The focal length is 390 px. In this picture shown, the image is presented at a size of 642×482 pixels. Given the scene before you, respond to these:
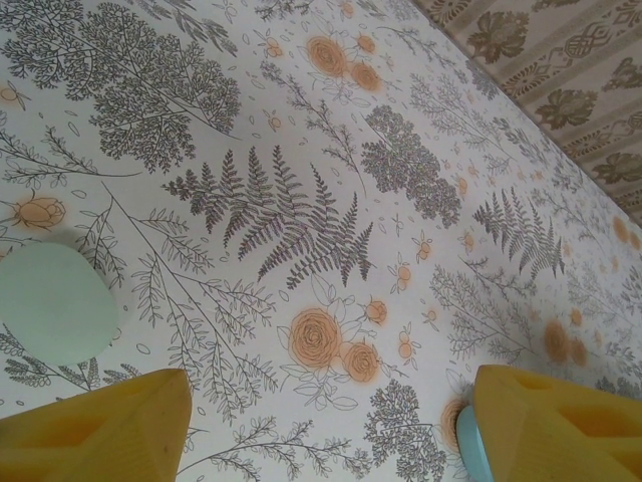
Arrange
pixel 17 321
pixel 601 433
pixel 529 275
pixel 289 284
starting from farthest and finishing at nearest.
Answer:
pixel 529 275 → pixel 289 284 → pixel 17 321 → pixel 601 433

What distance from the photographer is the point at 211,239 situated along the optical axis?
24.6 cm

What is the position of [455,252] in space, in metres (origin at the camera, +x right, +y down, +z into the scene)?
(0.122, 0.010, 0.362)

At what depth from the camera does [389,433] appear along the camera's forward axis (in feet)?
0.91

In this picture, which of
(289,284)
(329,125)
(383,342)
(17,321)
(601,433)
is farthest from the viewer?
(329,125)

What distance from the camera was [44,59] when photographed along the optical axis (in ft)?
0.73

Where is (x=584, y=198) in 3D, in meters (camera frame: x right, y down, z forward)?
(0.354, -0.059, 0.527)

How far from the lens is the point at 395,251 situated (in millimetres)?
323

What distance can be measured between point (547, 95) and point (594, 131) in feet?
0.29

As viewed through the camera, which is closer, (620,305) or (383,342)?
(383,342)

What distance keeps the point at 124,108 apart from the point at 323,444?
245 mm

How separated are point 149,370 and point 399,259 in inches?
7.91

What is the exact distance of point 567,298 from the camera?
17.36 inches

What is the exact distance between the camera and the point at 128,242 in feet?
0.72

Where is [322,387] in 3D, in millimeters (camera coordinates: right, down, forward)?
(-1, 97, 259)

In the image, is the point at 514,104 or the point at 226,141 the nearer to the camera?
the point at 226,141

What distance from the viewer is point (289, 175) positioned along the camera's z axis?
0.29 meters

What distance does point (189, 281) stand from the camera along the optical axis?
9.15 inches

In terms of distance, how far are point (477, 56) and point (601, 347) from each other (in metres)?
0.39

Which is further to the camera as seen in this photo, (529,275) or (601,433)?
(529,275)

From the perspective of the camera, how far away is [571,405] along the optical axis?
70 mm

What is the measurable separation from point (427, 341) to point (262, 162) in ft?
0.63

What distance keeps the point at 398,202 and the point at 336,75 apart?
0.403ft
